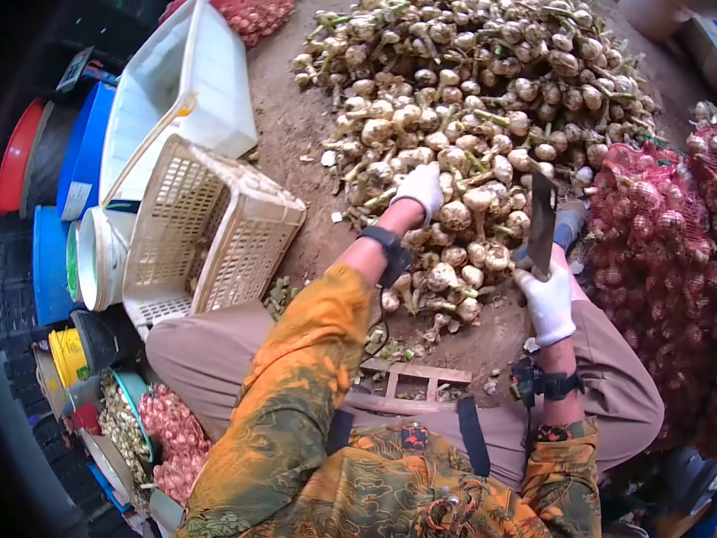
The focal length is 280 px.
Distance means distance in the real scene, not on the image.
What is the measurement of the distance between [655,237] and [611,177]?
0.600ft

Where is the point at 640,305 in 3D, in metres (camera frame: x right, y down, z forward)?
(0.600, 0.074, 0.359)

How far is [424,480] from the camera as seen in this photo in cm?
22.1

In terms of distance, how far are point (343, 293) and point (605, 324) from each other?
0.461 metres

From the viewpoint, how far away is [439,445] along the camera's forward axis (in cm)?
33.9

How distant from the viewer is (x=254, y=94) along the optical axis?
80.5 cm

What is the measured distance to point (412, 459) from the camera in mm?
261

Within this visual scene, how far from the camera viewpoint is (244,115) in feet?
2.364

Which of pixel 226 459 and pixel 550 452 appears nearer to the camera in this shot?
pixel 226 459

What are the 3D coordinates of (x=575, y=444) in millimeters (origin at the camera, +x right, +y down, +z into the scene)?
(268, 227, 219)

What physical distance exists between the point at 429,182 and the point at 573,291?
35.3 cm

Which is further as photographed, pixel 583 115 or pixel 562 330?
pixel 583 115

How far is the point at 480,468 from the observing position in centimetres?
31.5

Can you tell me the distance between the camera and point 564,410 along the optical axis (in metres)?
0.247

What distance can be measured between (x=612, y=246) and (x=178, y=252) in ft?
4.086

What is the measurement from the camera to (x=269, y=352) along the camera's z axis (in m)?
0.258

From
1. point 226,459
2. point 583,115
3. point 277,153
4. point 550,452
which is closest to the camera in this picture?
point 226,459

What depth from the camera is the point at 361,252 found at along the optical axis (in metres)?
0.370

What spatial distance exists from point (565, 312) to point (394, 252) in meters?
0.244

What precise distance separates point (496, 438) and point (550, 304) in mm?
241

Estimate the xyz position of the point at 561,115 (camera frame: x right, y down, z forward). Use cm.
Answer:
(48.7, -39.7, 47.8)

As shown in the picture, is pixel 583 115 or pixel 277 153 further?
pixel 277 153

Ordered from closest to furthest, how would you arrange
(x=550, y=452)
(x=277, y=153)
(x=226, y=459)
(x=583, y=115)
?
1. (x=226, y=459)
2. (x=550, y=452)
3. (x=583, y=115)
4. (x=277, y=153)
